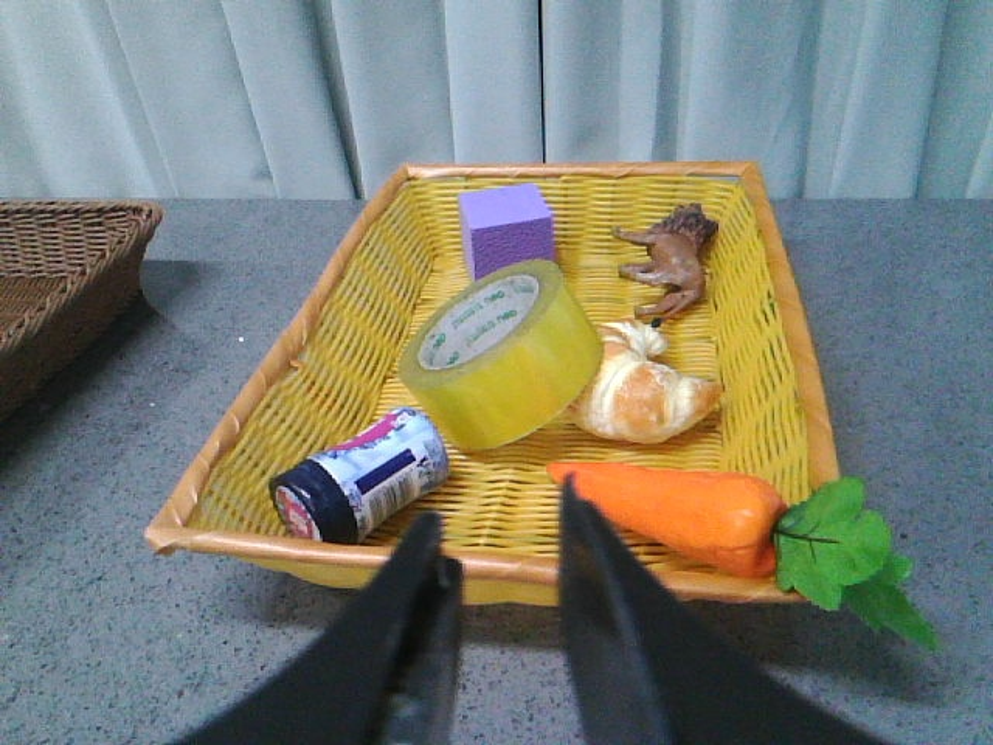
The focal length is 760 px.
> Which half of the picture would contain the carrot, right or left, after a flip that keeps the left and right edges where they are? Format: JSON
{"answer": "right"}
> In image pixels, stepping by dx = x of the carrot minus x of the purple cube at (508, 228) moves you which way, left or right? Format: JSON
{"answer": "right"}
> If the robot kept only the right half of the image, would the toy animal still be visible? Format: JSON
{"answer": "yes"}
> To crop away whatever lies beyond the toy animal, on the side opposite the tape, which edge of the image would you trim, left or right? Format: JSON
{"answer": "right"}
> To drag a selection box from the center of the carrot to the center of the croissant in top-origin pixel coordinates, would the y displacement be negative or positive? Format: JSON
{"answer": "negative"}
